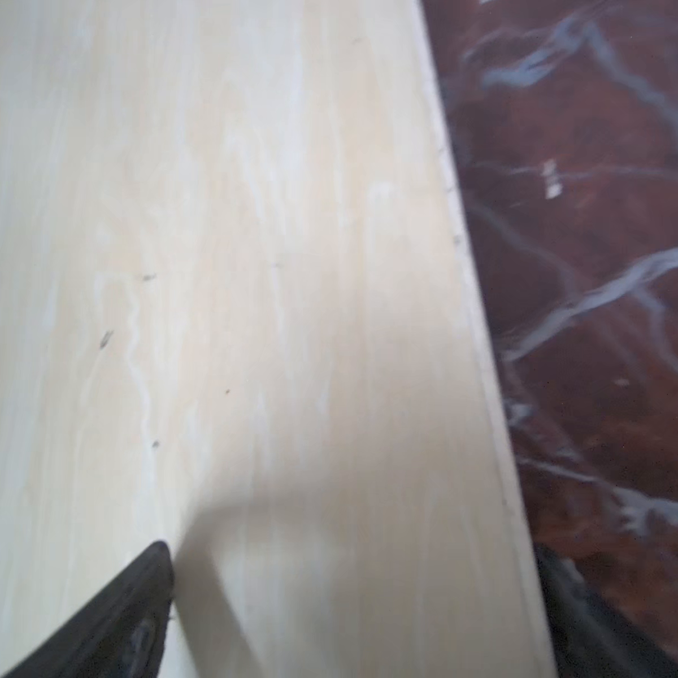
How far is the board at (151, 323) from the fingertips, broken down into sideways, up-down and forward-back? Answer in a sentence.
Using the gripper's own axes, the move from the fingertips to the board is 5.7 cm left, 4.3 cm up and 3.9 cm forward.
